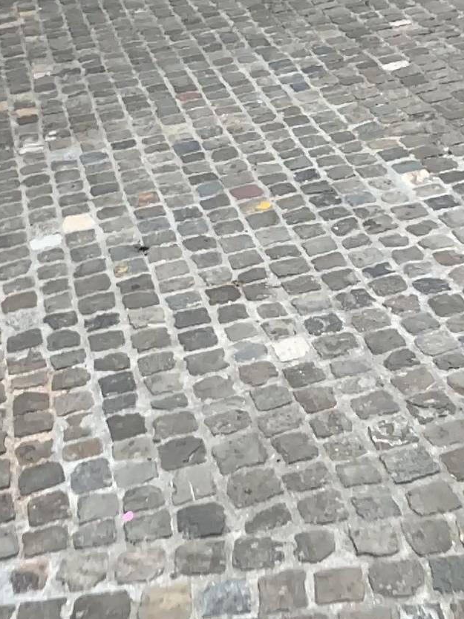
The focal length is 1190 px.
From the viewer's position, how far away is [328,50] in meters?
4.71

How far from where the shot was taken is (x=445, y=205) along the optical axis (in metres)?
3.36

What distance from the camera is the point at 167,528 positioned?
7.55 feet

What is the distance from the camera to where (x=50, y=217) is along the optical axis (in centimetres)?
368

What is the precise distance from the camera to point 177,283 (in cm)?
317

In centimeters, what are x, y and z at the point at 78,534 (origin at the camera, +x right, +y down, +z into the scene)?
(-29, 43, 233)

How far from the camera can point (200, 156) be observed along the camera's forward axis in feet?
13.0

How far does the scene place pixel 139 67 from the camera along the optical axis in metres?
4.88

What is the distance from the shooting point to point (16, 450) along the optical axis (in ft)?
8.53

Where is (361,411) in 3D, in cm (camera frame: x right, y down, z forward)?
(28, 22, 253)

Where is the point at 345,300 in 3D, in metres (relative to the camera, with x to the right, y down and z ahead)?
(0.28, -0.02, 2.96)

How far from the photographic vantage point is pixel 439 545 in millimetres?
2141
